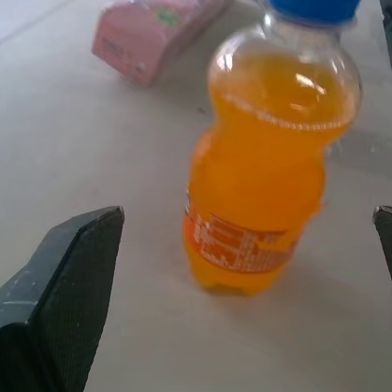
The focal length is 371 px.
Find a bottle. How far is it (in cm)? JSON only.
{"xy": [271, 159], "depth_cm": 12.8}
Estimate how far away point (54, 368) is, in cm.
6.3
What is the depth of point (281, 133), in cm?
11.8
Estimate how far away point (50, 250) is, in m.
0.07
